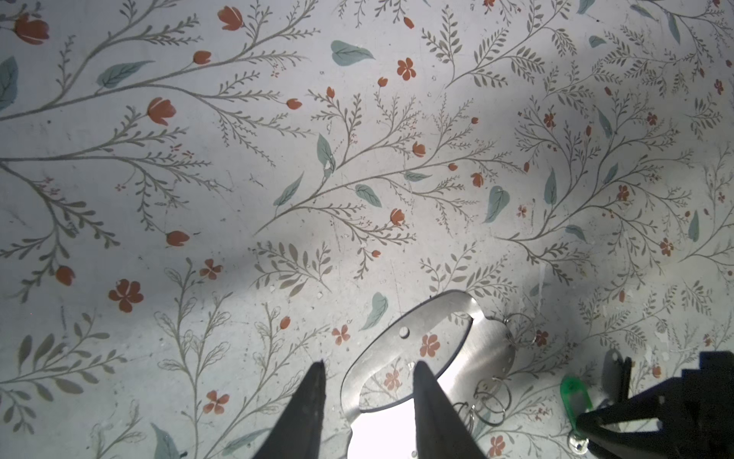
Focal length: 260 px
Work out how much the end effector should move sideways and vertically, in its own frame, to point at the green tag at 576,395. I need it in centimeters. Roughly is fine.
Shift 18 centimeters right and 13 centimeters down.
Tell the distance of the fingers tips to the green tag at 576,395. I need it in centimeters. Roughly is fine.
Estimated at 24 centimeters.
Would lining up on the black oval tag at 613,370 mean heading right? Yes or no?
Yes.
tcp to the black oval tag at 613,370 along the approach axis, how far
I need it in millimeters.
Close to 95 millimeters.
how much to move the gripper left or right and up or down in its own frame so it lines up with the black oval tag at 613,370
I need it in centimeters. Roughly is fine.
Shift 23 centimeters right and 13 centimeters down.
